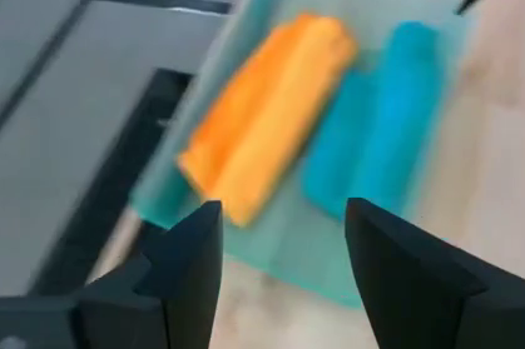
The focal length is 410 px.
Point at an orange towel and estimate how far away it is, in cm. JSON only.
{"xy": [266, 118], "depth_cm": 32.5}
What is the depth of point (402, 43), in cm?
32.0
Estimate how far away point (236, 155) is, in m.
0.315
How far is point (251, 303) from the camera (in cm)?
30.5
